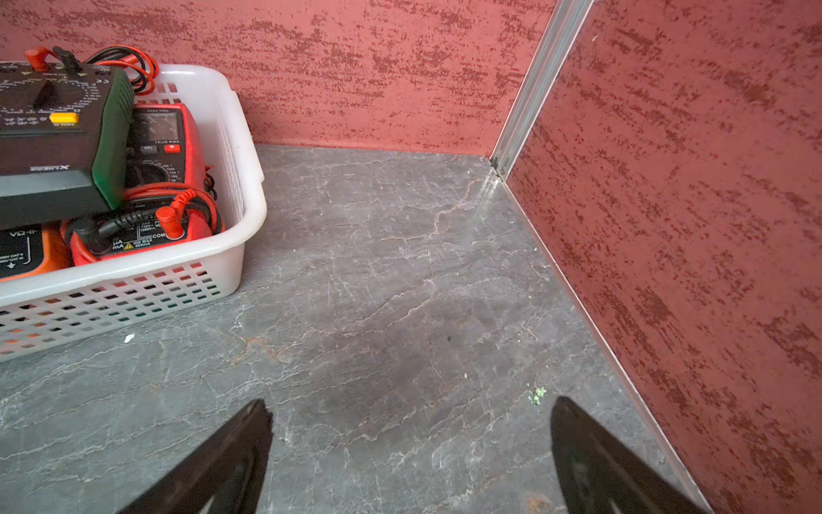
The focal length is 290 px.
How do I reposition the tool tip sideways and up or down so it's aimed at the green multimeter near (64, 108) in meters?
left: 0.240 and up: 0.082
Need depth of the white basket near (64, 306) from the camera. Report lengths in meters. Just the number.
0.184
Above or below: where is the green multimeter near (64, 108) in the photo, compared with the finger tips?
above
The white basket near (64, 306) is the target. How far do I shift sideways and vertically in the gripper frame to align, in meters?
left: 0.219 and down: 0.023
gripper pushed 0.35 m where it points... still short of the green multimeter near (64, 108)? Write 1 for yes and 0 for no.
0
